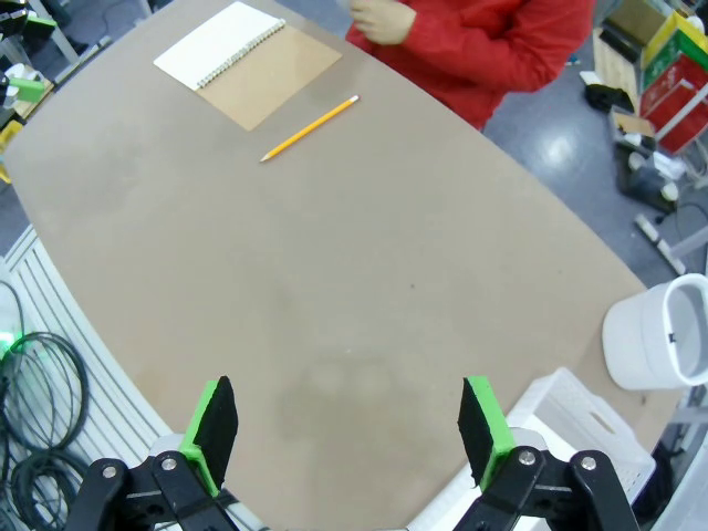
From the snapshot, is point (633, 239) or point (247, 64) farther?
point (633, 239)

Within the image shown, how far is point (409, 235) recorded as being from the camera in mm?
516

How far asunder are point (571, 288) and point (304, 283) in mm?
362

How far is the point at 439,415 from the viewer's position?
1.499 ft

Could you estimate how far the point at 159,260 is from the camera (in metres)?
0.500

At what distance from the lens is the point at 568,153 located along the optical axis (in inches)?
62.71

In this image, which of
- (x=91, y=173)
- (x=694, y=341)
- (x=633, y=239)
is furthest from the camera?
(x=633, y=239)

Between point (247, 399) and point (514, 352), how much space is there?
33.8 centimetres

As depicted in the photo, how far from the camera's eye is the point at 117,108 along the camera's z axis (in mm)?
570

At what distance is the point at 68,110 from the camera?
1.879ft

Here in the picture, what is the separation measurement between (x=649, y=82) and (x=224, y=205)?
8.014ft

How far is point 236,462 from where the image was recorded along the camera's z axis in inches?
17.15

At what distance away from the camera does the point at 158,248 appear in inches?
19.87

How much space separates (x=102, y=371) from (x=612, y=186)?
198.7cm

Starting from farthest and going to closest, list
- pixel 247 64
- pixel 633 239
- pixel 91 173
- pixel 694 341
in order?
pixel 633 239 > pixel 247 64 > pixel 91 173 > pixel 694 341

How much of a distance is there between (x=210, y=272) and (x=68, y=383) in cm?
39.8

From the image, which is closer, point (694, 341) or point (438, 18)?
point (694, 341)

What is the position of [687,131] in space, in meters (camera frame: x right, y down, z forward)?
(1.708, -0.743, 1.451)

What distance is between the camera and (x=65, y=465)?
0.533 meters

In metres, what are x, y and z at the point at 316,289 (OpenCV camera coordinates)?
(-0.047, 0.017, 0.495)

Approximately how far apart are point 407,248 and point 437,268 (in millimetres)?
46

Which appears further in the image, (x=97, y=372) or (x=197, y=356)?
(x=97, y=372)

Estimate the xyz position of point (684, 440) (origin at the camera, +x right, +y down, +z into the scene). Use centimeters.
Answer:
(145.8, 73.2, 123.2)
